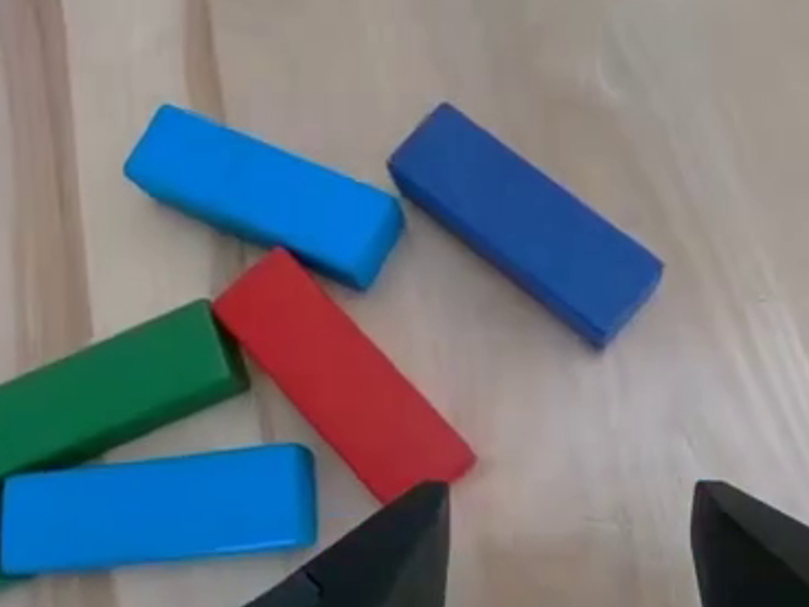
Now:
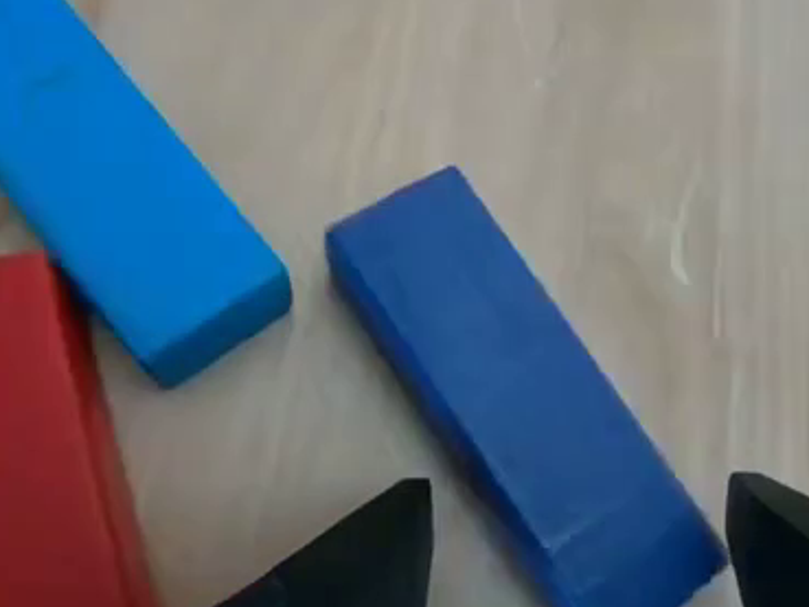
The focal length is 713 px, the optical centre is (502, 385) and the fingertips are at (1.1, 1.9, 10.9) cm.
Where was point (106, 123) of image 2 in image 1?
[272, 173]
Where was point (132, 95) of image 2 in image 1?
[276, 154]
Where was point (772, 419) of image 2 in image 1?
[711, 169]
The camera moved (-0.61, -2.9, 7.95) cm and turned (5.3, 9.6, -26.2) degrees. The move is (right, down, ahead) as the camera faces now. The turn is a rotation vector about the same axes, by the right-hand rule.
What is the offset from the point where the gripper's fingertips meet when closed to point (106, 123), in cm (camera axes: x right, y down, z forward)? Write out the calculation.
In image 1: (272, 173)
Lens distortion: small
Corrected for the turn = (272, 173) rotated by (-5.3, -9.6, 26.2) degrees = (254, 123)
Parallax in x = 254 - 106 = 148 px
Pixels from centre = 254 - 502 = -248 px
Depth = (focal length × move right - pixels from centre × move ahead) / parallax = (713 × (-0.61) - (-248) × 7.95) / 148 = (-434.93 - (-1971.6)) / 148 = 1536.67 / 148 = 10.4 cm
Right of the camera = (x - centre x) × depth / focal length = (106 - 502) × 10.4 / 713 = -5.8 cm
Down from the camera = (y - centre y) × depth / focal length = (123 - 385) × 10.4 / 713 = -3.8 cm
Offset = (right, down, depth) - fingertips = (-5.8, -3.8, 10.4) - (1.1, 1.9, 10.9) = (-6.9, -5.7, -0.5) cm
Between the fingers? no
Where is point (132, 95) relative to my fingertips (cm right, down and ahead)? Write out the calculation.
In image 1: (276, 154)
Lens distortion: small
Corrected for the turn = (276, 154) rotated by (-5.3, -9.6, 26.2) degrees = (267, 108)
Parallax in x = 267 - 132 = 135 px
Pixels from centre = 267 - 502 = -235 px
Depth = (focal length × move right - pixels from centre × move ahead) / parallax = (713 × (-0.61) - (-235) × 7.95) / 135 = (-434.93 - (-1868.25)) / 135 = 1433.32 / 135 = 10.6 cm
Right of the camera = (x - centre x) × depth / focal length = (132 - 502) × 10.6 / 713 = -5.5 cm
Down from the camera = (y - centre y) × depth / focal length = (95 - 385) × 10.6 / 713 = -4.3 cm
Offset = (right, down, depth) - fingertips = (-5.5, -4.3, 10.6) - (1.1, 1.9, 10.9) = (-6.6, -6.2, -0.3) cm
Between the fingers? no
